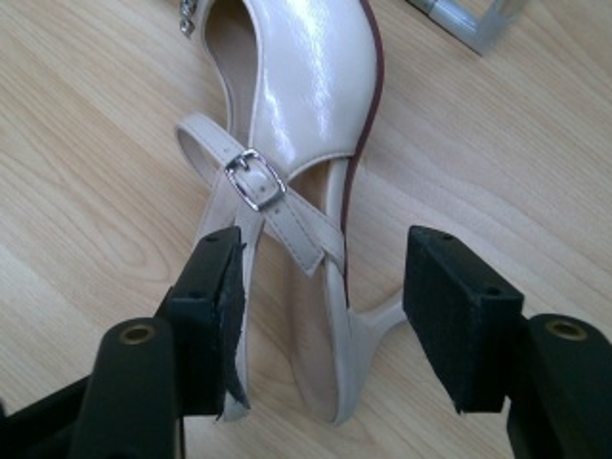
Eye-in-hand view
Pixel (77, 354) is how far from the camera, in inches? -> 7.1 in.
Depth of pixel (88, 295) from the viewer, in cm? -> 18.6 cm.
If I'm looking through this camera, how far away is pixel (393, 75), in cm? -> 21.4 cm.
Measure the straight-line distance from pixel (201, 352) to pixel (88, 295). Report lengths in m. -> 0.138 m.
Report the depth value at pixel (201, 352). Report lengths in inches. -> 2.9 in.
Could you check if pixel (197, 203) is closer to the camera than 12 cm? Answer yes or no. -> No.
